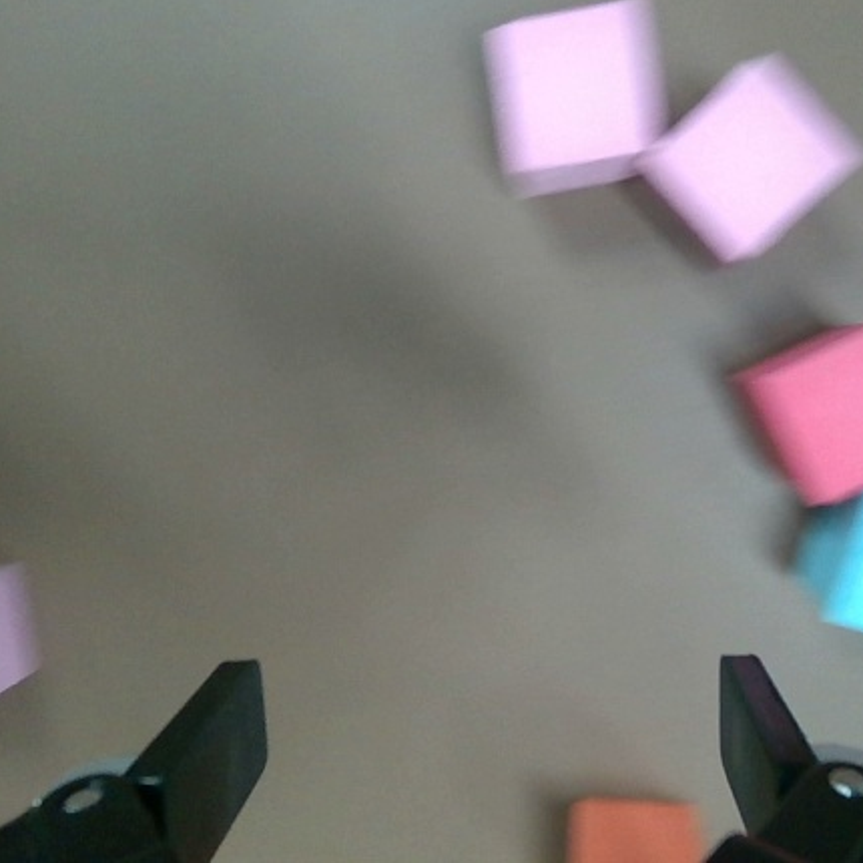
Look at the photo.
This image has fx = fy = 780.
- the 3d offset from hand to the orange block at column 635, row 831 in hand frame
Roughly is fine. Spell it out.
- Six centimetres right, eighteen centimetres down, nineteen centimetres forward.
